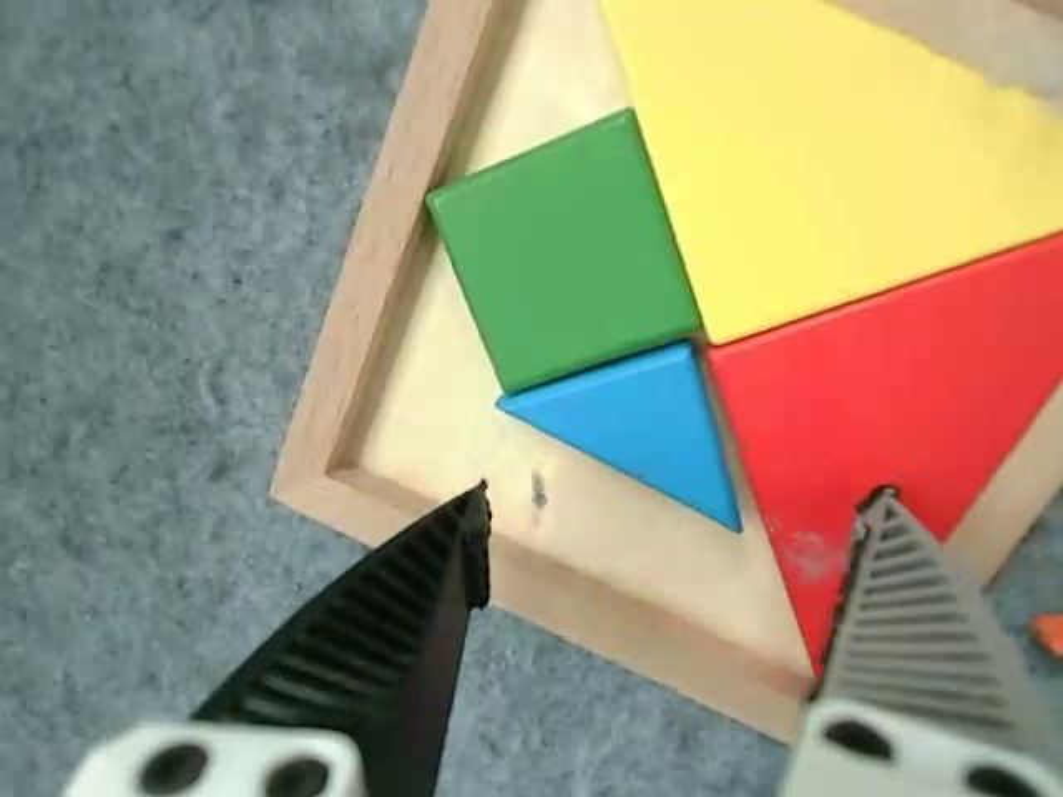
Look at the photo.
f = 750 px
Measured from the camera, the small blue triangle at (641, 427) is 13 cm away.
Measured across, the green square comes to 3 cm.
